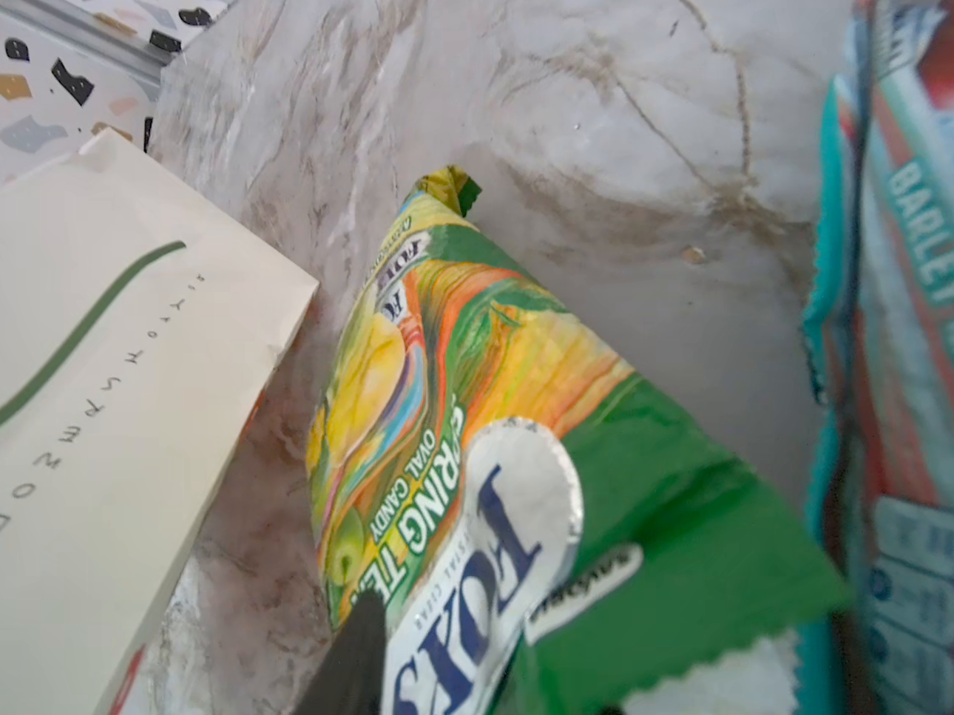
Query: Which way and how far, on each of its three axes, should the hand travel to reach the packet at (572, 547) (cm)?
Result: Right: 1.9 centimetres; up: 2.4 centimetres; back: 0.7 centimetres
